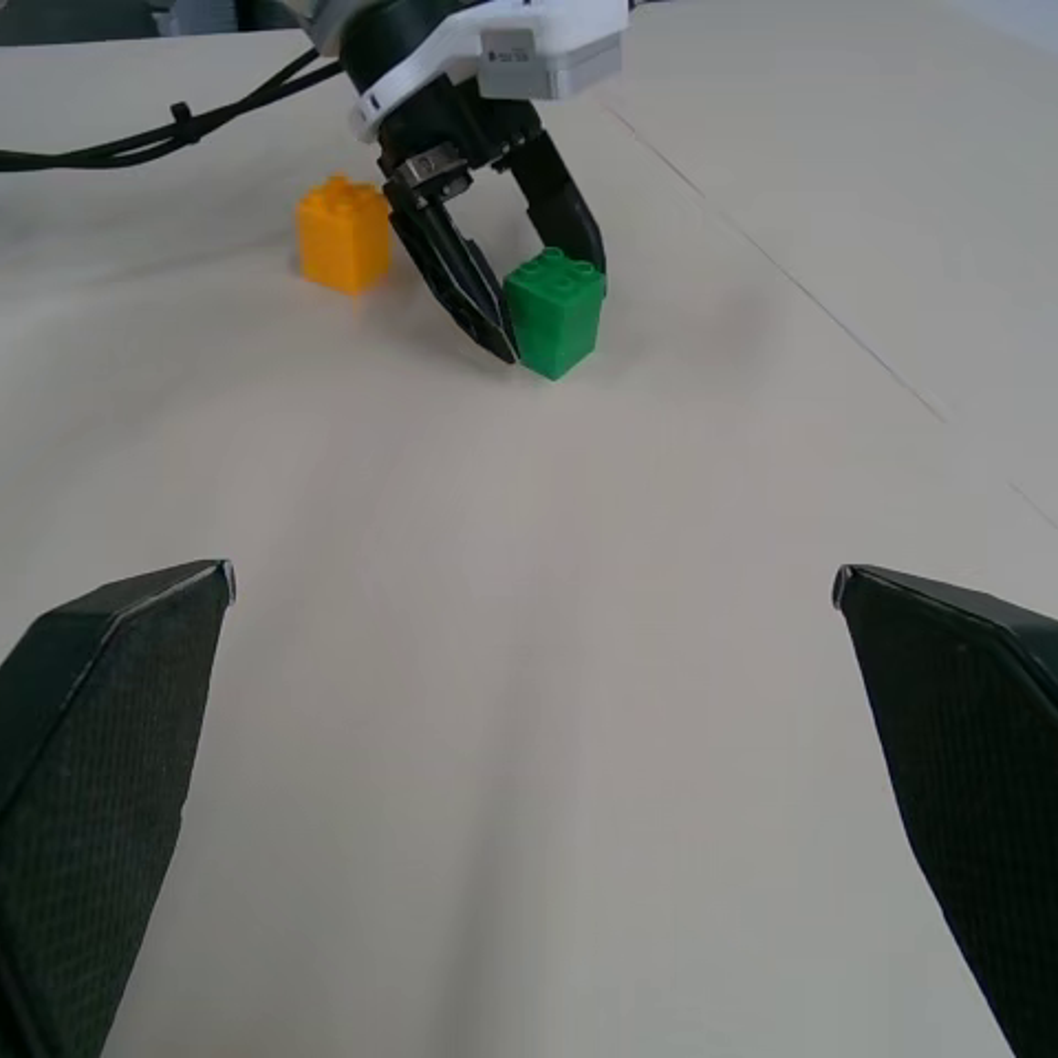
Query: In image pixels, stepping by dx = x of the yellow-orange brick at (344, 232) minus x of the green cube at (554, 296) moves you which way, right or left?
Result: Left
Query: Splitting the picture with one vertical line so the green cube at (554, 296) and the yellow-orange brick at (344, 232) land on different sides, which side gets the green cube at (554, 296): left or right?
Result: Right
